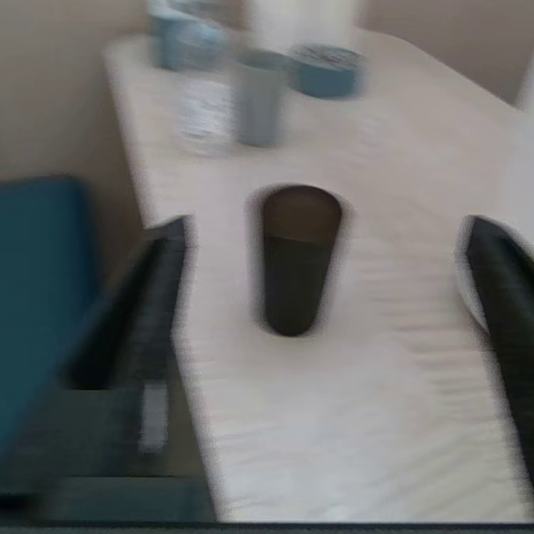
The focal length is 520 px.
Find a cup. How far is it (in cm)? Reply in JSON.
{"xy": [297, 259], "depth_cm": 39.8}
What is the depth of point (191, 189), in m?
0.624
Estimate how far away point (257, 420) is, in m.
0.385
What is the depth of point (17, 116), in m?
1.107
